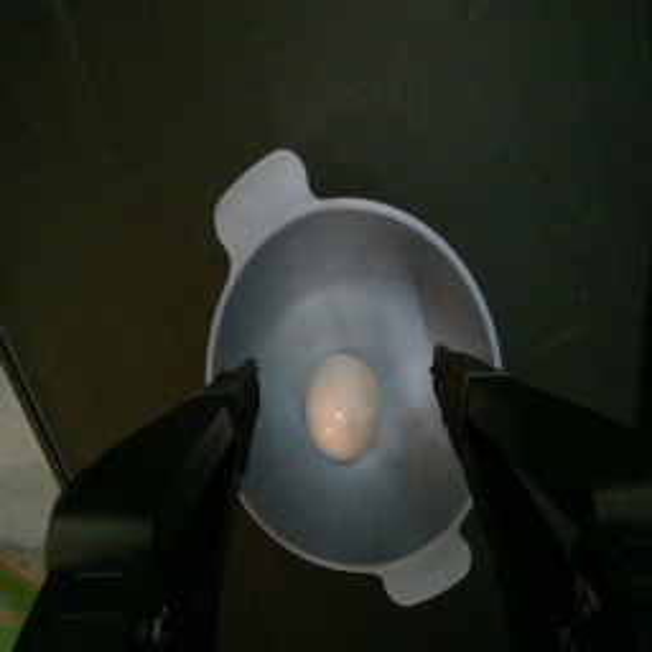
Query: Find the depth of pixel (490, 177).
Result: About 0.232 metres from the camera.
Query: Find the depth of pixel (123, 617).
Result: About 0.065 metres from the camera.
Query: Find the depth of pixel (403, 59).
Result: About 0.227 metres from the camera.
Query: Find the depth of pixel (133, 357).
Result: About 0.262 metres from the camera.
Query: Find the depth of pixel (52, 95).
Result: About 0.245 metres from the camera.
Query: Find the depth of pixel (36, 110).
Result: About 0.247 metres from the camera.
